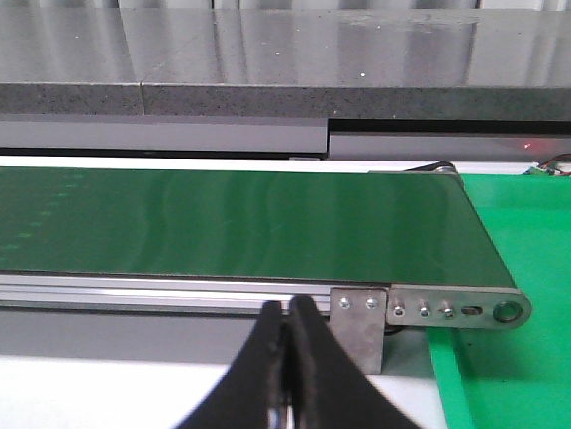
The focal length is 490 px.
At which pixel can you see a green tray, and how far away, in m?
(534, 274), 0.410 m

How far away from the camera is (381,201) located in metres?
0.381

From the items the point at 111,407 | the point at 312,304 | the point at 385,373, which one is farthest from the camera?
the point at 385,373

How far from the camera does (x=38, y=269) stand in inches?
12.17

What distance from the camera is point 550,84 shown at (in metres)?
0.559

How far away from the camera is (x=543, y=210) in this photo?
0.497 metres

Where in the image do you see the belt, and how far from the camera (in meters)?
(219, 225), 0.353 meters

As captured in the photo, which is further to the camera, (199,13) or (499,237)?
(199,13)

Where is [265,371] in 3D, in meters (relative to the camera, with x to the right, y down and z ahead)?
(-0.003, 0.026, 0.082)

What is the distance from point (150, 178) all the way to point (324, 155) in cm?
26.9

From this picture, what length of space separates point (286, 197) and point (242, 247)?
0.075m

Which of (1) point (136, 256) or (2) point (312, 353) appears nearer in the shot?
(2) point (312, 353)

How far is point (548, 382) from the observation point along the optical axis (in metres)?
0.314

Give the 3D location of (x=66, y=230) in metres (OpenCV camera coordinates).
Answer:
(-0.156, 0.011, 0.349)

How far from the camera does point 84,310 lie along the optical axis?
37.0 cm

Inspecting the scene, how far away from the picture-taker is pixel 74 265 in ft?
1.030

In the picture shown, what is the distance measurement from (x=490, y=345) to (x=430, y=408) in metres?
0.071

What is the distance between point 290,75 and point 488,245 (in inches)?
14.02

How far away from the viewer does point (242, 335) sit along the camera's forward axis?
1.182 feet
